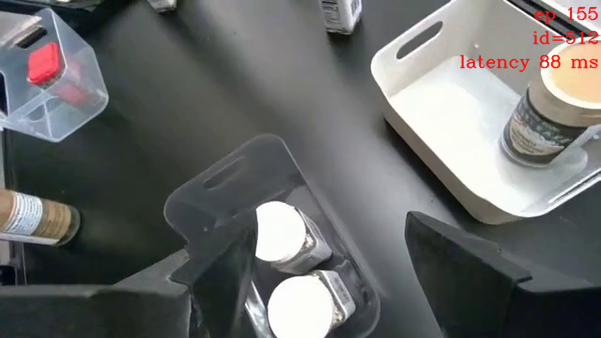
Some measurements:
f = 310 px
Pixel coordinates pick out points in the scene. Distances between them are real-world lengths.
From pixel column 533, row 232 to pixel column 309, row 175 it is 23.0 centimeters.
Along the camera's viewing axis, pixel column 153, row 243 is 38.7 centimeters out.
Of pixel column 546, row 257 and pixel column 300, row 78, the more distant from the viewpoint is pixel column 300, row 78.
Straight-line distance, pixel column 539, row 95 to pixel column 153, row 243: 43.0 centimeters.
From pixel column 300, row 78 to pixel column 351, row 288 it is 27.5 centimeters.
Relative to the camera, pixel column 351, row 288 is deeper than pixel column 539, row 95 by 8.5 centimeters.
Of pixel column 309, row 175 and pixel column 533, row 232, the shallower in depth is pixel column 533, row 232.
